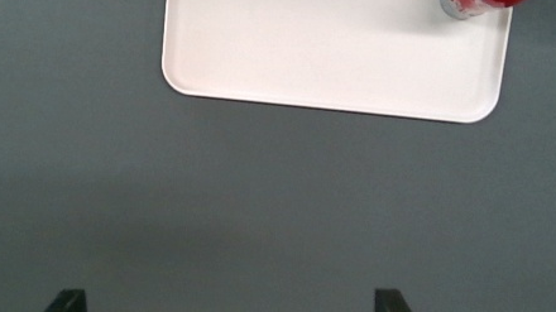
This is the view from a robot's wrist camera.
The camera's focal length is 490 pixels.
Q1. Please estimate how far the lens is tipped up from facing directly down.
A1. 11°

